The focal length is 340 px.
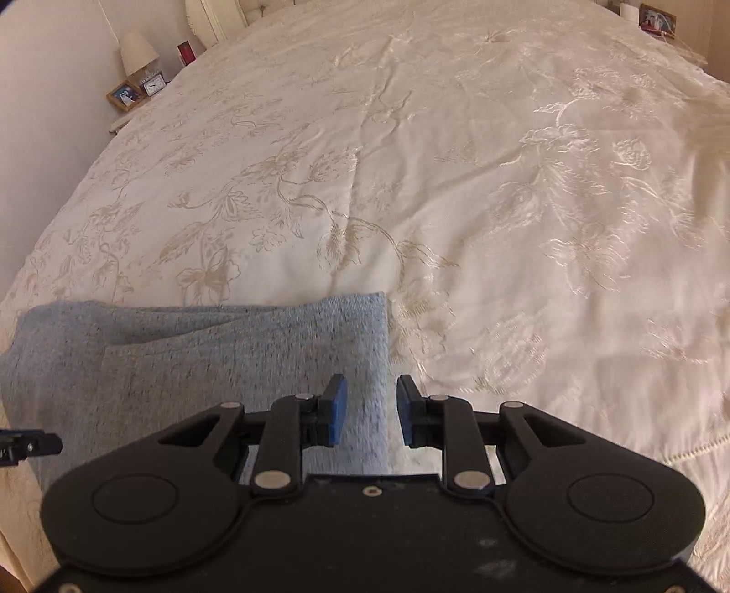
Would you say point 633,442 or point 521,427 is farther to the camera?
point 633,442

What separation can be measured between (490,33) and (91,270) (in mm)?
935

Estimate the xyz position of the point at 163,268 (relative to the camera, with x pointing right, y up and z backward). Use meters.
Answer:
(-0.224, 0.037, -0.310)

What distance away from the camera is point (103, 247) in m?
0.375

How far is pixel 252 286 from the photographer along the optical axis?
0.889 feet

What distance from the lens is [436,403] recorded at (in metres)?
0.098

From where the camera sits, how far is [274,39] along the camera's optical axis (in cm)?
87.4

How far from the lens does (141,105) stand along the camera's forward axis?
1.195 meters

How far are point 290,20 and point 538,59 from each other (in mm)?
1013

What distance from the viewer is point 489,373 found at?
0.200 metres

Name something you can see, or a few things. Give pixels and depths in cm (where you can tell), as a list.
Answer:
- lamp [137, 53]
- floral cream bedspread [456, 183]: 29.0 cm

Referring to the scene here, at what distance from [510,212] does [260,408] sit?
24.5 centimetres

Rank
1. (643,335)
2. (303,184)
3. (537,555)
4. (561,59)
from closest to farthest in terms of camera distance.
1. (537,555)
2. (643,335)
3. (303,184)
4. (561,59)

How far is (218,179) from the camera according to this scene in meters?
0.382

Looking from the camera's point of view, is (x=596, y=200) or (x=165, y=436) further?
(x=596, y=200)

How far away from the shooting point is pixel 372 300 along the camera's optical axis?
228mm

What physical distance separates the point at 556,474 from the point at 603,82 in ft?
2.004

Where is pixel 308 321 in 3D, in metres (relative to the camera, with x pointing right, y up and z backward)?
(-0.045, -0.012, -0.230)
